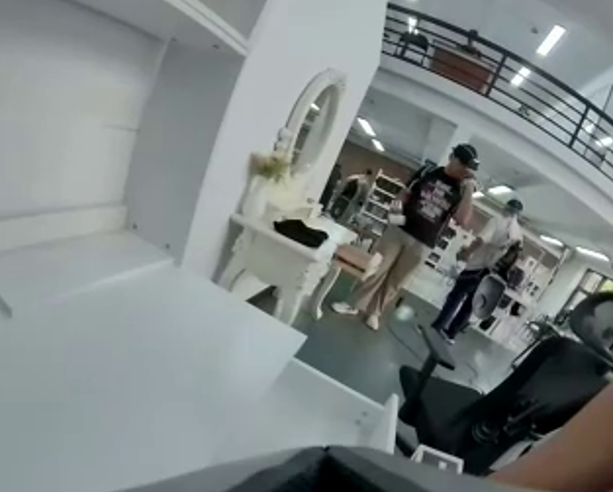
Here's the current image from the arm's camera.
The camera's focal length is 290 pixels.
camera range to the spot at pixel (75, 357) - 0.35 m.
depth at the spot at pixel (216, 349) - 0.49 m.
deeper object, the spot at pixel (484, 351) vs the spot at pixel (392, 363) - The spot at pixel (484, 351).
